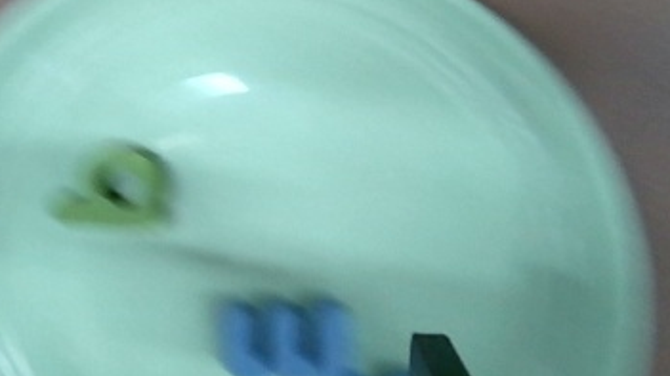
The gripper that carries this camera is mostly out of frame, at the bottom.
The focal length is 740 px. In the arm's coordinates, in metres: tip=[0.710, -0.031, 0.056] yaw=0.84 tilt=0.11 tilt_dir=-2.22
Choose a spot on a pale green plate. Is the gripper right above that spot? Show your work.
Pale green plate: pixel (373, 151)
Spot straight below the gripper: (223, 285)
Gap right in the image ~ 0.044 m
Gap up in the image ~ 0.041 m
Image right, in the arm's axes = (cos(yaw), sin(yaw)) = (cos(0.84), sin(0.84)) = (0.667, 0.745)
Image up, in the arm's axes = (-sin(yaw), cos(yaw)) = (-0.745, 0.667)
Move = gap right * image right + gap up * image up = 0.044 * (0.667, 0.745) + 0.041 * (-0.745, 0.667) = (-0.001, 0.060) m
Target = tip + move = (0.710, -0.031) + (-0.001, 0.060) = (0.709, 0.029) m
Length of the move = sqrt((-0.001)**2 + 0.060**2) = 0.060 m
Lined up (within 0.02 m)? 0.060 >= 0.02, so no
